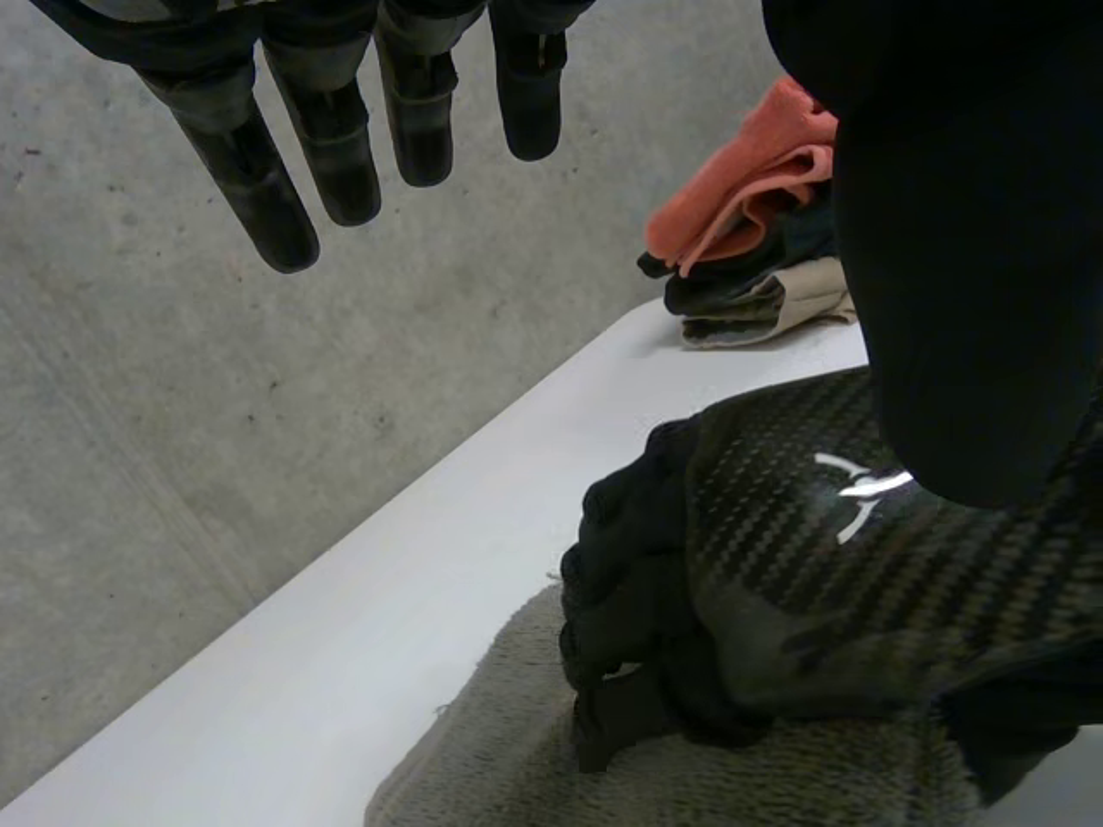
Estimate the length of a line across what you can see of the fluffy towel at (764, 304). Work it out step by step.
Physical size ≈ 4.8 cm
Endpoints: (760, 283), (771, 337)
Size in the image = √((771 − 760)² + (337 − 283)²) = 55 px
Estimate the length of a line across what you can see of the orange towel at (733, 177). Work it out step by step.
Physical size ≈ 7.0 cm
Endpoints: (712, 157), (774, 214)
Size in the image = √((774 − 712)² + (214 − 157)²) = 84 px
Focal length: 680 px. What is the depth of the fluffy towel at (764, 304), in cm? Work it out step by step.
Distance = focal length × physical size / size in the image = 680 × 4.8 / 55 = 59.3 cm
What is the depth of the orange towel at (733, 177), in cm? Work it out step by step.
Distance = focal length × physical size / size in the image = 680 × 7.0 / 84 = 56.7 cm
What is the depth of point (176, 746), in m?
0.469
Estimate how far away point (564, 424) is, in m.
0.683
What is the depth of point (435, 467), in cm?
76.3
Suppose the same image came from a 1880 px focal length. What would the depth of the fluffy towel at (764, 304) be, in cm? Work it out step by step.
Distance = focal length × physical size / size in the image = 1880 × 4.8 / 55 = 164.1 cm
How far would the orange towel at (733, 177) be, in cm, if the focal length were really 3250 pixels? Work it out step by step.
Distance = focal length × physical size / size in the image = 3250 × 7.0 / 84 = 270.8 cm
